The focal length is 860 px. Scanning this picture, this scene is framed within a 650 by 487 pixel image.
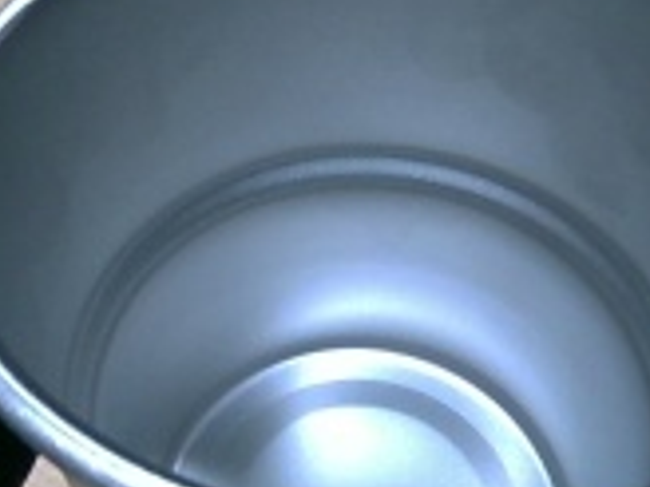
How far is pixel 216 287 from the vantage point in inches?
4.30

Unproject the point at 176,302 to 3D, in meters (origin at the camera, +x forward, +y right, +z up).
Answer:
(0.105, -0.018, -0.007)

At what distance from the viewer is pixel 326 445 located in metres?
0.12

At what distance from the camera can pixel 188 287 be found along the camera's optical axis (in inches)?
4.15

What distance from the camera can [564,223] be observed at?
10.1 centimetres

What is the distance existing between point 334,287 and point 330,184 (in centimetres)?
1.7

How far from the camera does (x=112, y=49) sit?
3.35 inches

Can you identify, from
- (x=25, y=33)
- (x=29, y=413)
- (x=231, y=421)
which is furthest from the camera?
(x=231, y=421)

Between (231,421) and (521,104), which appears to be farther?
(231,421)

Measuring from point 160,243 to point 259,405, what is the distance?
32 millimetres

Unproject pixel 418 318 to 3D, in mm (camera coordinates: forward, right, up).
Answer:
(120, 13, -10)

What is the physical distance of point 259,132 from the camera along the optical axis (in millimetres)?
100

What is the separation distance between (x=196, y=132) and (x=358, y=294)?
1.40 inches

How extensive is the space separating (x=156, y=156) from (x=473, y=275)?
0.04 metres

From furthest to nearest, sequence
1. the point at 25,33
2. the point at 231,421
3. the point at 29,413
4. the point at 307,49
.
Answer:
the point at 231,421 → the point at 307,49 → the point at 25,33 → the point at 29,413

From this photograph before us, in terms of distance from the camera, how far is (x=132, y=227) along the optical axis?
0.312 feet

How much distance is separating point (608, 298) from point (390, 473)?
1.41 inches

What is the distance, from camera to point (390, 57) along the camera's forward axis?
3.86 inches

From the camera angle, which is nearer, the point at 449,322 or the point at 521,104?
the point at 521,104

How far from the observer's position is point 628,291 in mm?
97

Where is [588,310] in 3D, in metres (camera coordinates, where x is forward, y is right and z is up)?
(0.102, 0.031, -0.008)

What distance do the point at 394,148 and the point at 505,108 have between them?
0.01 metres

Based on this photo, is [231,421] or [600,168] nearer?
[600,168]
